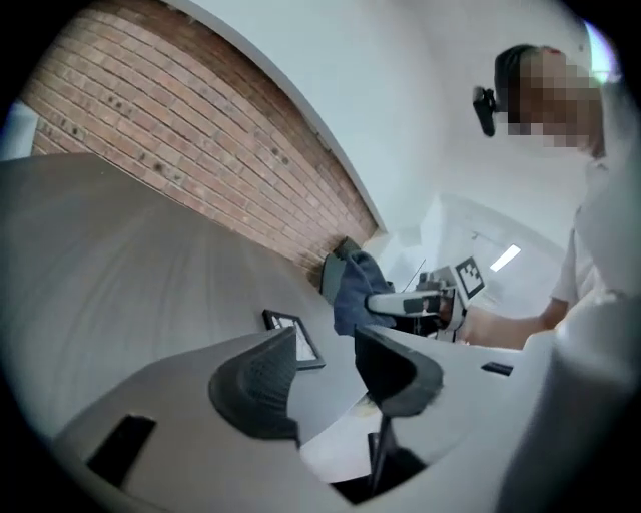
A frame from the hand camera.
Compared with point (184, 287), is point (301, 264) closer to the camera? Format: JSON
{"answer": false}
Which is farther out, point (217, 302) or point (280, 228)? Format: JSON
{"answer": "point (280, 228)"}
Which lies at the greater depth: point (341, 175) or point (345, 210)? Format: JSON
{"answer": "point (345, 210)"}
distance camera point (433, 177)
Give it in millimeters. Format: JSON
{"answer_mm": 1319}
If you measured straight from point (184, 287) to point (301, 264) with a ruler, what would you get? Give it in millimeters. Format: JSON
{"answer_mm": 859}
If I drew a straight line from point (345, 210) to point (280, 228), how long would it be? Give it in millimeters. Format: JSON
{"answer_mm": 504}
